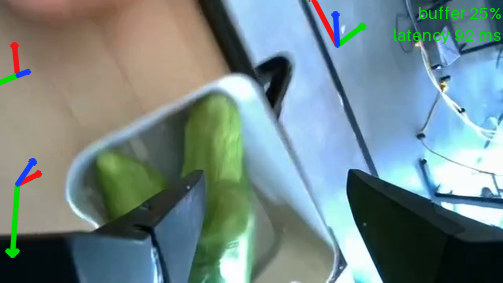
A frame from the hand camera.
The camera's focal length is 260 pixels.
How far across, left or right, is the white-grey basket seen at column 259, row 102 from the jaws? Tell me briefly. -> Maybe 4 mm to the left.
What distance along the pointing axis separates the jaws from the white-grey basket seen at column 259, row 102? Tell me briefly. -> Estimated 96 mm.
